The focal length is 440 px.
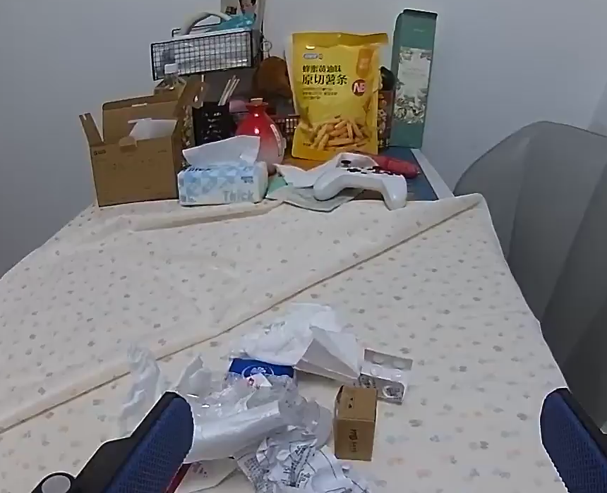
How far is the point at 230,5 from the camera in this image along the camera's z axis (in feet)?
3.120

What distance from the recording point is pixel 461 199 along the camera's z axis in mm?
657

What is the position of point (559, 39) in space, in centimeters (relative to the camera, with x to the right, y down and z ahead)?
(67.9, -59.1, 94.9)

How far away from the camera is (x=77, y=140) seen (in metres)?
1.182

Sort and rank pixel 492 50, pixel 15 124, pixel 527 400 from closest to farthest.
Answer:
pixel 527 400
pixel 492 50
pixel 15 124

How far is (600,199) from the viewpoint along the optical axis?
0.606 meters

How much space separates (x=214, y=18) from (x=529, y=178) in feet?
2.695

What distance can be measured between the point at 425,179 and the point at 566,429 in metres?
0.789

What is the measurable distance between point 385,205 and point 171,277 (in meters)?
0.360

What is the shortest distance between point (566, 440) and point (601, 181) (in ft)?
2.323

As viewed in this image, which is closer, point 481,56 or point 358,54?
point 358,54

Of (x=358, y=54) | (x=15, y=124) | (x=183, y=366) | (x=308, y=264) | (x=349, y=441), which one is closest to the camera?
(x=349, y=441)

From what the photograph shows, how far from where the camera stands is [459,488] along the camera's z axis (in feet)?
0.814

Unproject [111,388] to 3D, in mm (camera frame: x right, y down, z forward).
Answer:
(-176, 122, 348)

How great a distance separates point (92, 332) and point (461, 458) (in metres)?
0.372

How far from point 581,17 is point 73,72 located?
146.0cm

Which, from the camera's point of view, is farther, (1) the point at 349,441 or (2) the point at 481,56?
(2) the point at 481,56

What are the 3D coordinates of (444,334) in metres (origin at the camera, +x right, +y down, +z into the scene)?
(0.136, 0.086, 0.401)

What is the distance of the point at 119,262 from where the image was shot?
0.548m

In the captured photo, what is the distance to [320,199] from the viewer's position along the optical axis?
714 millimetres

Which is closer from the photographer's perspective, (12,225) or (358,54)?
(358,54)

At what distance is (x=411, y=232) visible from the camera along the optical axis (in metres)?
0.586

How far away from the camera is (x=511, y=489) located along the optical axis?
240 millimetres
